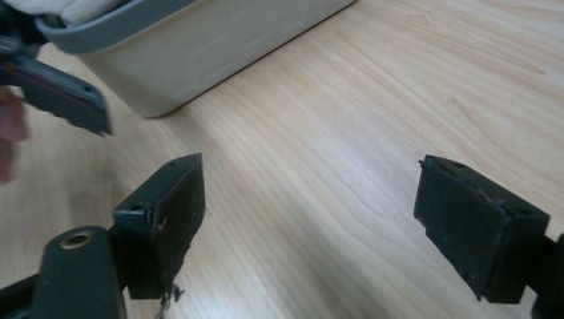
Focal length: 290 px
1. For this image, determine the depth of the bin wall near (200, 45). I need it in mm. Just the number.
213
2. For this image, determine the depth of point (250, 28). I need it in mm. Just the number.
228
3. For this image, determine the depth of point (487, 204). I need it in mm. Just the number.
65
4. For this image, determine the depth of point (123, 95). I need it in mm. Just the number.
216
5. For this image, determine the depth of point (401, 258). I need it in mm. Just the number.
151
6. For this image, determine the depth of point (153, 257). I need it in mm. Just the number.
63
